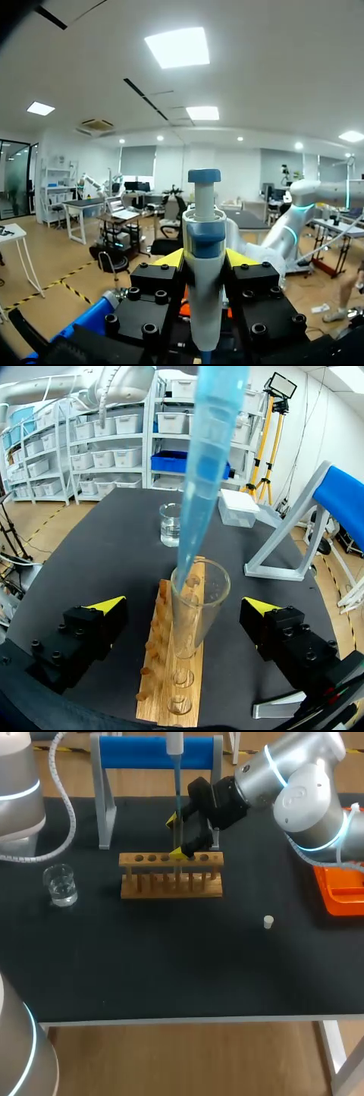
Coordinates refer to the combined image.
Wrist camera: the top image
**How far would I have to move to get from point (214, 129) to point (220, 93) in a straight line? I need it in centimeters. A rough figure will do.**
148 centimeters

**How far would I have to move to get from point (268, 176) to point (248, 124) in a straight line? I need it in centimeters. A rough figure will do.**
237 centimeters

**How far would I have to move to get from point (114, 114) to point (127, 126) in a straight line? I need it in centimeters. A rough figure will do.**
88 centimeters

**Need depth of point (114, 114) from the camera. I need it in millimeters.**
3034 millimeters

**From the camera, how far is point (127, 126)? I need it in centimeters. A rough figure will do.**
392 centimeters

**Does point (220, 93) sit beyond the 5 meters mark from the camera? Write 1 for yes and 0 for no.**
0

